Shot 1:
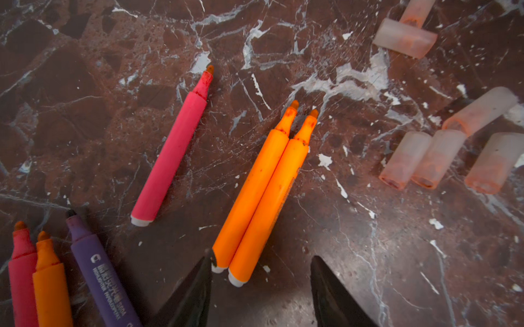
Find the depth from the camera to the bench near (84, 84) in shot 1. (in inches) 6.4 inches.
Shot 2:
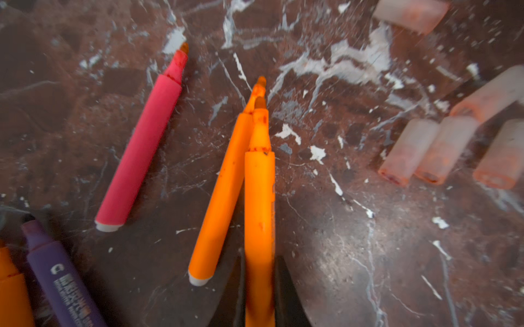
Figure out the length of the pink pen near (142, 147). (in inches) 4.9 inches.
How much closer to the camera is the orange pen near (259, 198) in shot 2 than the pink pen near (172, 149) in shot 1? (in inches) 2.0 inches.
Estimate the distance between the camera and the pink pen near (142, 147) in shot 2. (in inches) 4.5 inches.
